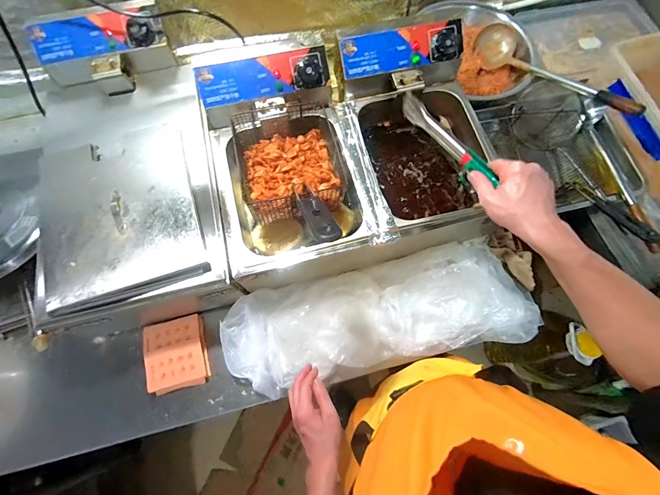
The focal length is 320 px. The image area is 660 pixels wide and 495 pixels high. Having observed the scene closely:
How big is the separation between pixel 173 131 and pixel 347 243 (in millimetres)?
435

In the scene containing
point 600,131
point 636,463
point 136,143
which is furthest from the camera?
point 600,131

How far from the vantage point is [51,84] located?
70.6 centimetres

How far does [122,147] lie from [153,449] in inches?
44.77

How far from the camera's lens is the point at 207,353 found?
0.700 m

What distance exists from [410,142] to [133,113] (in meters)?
0.626

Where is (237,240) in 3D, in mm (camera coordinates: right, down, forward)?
(-176, -14, 612)

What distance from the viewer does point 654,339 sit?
34.6cm

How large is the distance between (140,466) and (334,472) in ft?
3.523

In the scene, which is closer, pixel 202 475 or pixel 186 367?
pixel 186 367

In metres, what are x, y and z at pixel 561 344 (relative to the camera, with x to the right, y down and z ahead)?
(0.680, 0.286, 0.943)

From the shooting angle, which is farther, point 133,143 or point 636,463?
point 133,143

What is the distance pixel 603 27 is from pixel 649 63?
194 mm

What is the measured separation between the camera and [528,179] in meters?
0.419

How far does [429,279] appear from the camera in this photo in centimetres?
73.0

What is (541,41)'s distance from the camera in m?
0.960

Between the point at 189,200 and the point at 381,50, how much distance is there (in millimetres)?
490

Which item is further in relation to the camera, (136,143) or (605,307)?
(136,143)

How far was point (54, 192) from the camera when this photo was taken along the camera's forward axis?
1.948ft

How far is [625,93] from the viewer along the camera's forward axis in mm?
792

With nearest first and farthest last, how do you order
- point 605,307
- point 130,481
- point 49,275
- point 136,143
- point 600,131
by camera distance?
1. point 605,307
2. point 49,275
3. point 136,143
4. point 600,131
5. point 130,481

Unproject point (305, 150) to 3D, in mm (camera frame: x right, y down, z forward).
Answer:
(-51, -204, 671)

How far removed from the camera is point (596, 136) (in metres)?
0.816
